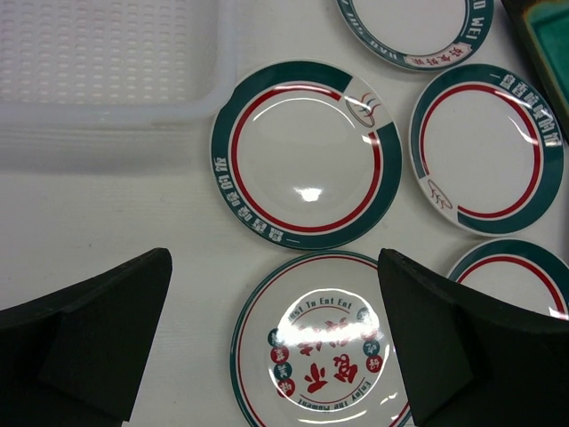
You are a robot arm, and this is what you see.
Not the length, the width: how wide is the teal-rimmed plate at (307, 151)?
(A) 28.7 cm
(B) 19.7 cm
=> (B)
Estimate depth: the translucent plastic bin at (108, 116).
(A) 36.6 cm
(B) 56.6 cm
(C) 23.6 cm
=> (C)
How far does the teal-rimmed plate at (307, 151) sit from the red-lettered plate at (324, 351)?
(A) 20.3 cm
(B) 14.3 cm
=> (A)
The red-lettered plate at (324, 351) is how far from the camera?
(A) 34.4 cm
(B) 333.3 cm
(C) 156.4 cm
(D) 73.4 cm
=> (A)
